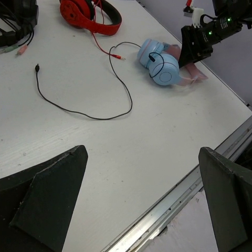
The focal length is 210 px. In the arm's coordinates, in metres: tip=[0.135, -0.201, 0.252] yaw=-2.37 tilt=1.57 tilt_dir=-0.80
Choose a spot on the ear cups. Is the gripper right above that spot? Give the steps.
Ear cups: pixel (161, 71)
Where the gripper would land: (86, 227)
Gap right in the picture: about 0.107 m
Gap up in the picture: about 0.373 m
Picture right, in the arm's axes = (cos(yaw), sin(yaw)) = (cos(-2.37), sin(-2.37)) = (-0.717, -0.697)
Picture up, in the arm's axes = (-sin(yaw), cos(yaw)) = (0.697, -0.717)
Move = gap right * picture right + gap up * picture up = 0.107 * (-0.717, -0.697) + 0.373 * (0.697, -0.717) = (0.183, -0.342) m
Goal = tip + move = (0.135, -0.201) + (0.183, -0.342) = (0.318, -0.543) m
Distance to move = sqrt(0.183^2 + (-0.342)^2) = 0.388 m
Lined up (within 0.02 m)? 0.388 >= 0.02, so no
